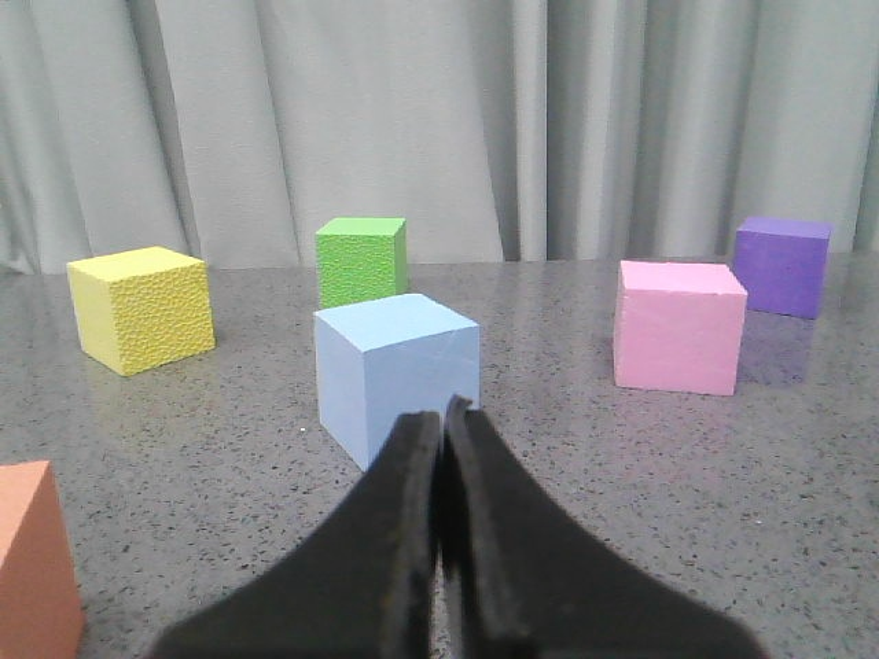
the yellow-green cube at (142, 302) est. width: 8.2 cm.
